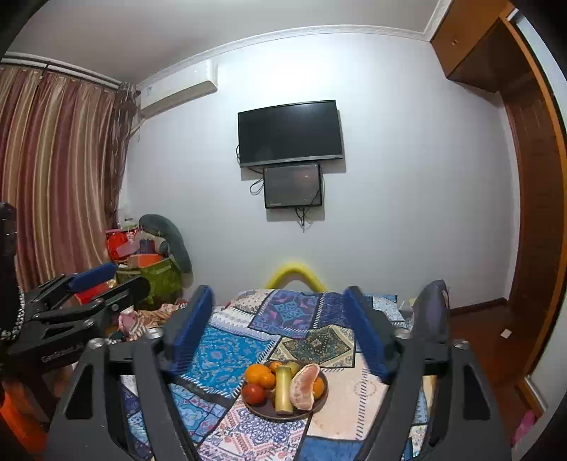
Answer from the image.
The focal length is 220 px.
> I'd like the distance from the camera to the surface at (157, 121). In meters, please. Roughly is fine. Just the number.
1.7
> How far from the camera would you say the surface at (415, 283) is in meters? Roughly is fine. Just the number.
1.4
> What depth does the camera see the surface at (417, 332) at in meters? Roughly is fine. Just the number.
1.1
